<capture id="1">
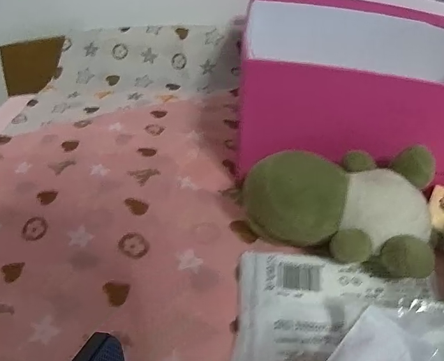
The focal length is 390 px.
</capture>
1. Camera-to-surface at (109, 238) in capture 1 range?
Approx. 247 millimeters
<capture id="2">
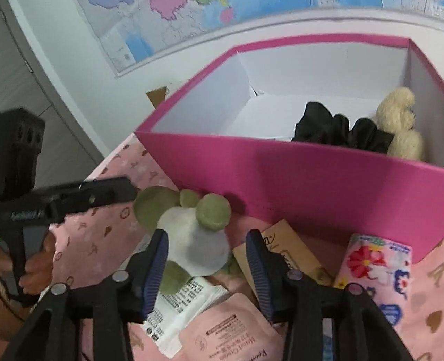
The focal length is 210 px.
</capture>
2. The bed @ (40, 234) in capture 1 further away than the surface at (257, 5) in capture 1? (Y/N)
N
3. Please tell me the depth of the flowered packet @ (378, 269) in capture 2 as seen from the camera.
Approx. 97 millimeters
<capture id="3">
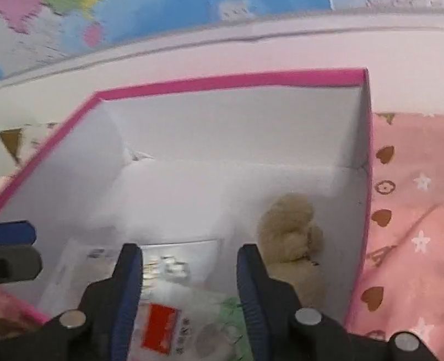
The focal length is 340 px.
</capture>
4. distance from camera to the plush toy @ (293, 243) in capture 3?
Approx. 207 millimeters
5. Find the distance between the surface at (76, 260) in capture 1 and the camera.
Approx. 232 millimeters
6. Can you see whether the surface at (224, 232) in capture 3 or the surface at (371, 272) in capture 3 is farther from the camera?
The surface at (224, 232) in capture 3
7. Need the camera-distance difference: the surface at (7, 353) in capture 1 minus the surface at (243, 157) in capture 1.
Approx. -96 millimeters
